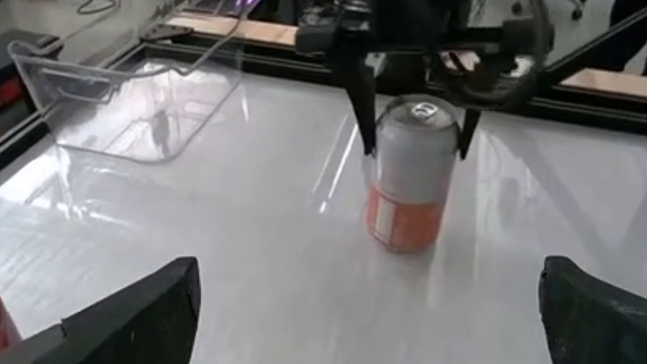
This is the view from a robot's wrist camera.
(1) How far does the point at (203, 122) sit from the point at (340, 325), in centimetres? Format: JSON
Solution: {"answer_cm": 33.1}
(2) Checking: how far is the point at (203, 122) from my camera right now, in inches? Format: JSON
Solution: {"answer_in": 24.3}
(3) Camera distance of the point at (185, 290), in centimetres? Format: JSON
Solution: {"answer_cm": 9.7}
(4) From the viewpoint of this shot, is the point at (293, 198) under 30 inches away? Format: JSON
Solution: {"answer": true}
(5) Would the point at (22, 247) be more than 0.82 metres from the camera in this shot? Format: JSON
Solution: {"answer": false}
